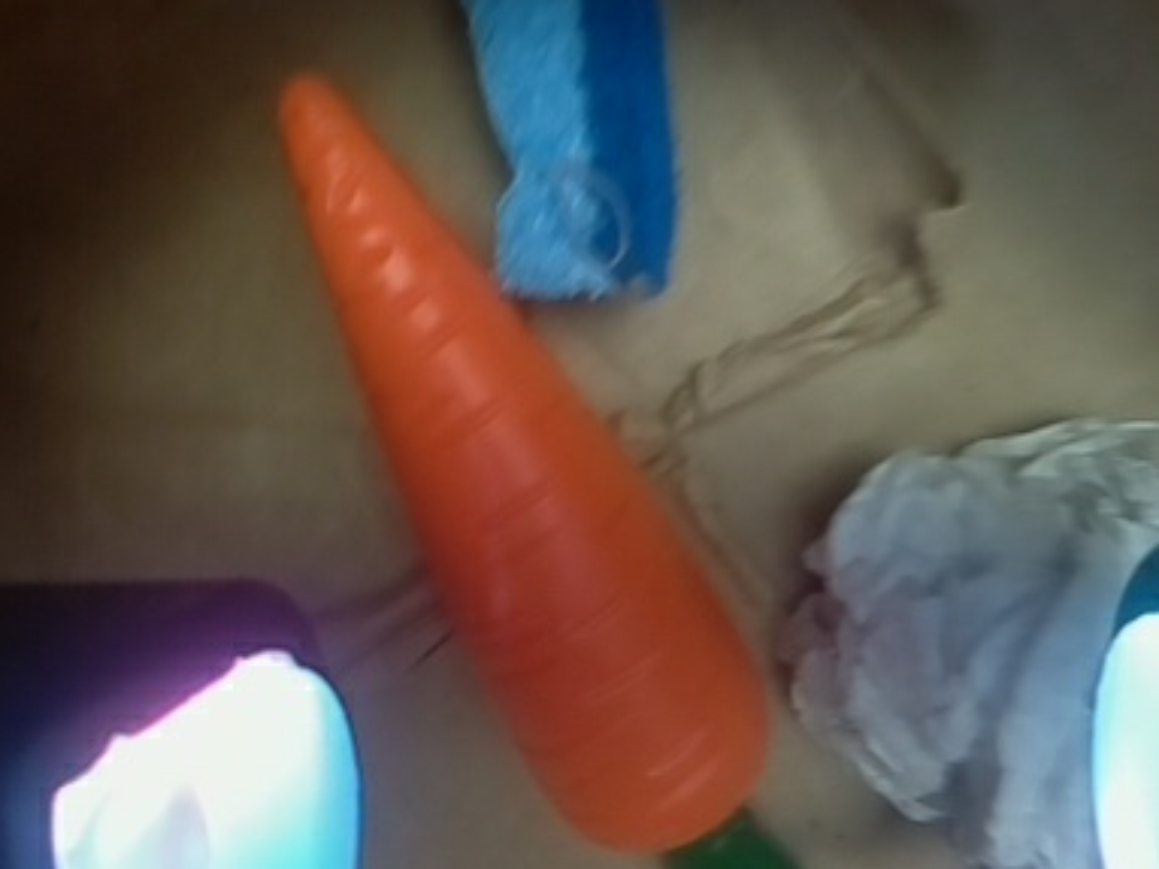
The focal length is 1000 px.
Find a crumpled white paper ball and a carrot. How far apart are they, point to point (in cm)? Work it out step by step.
Crumpled white paper ball: pixel (991, 658), depth ~ 10.5 cm
Carrot: pixel (534, 495), depth ~ 10.6 cm
Difference across the image ~ 5.2 cm
Depth difference = 10.6 - 10.5 = 0.1 cm
Straight-line distance = sqrt(difference across the image**2 + depth difference**2) = sqrt(5.2**2 + 0.1**2) = 5.2 cm
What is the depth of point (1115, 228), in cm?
13.4
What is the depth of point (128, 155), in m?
0.129
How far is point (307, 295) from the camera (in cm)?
13.0
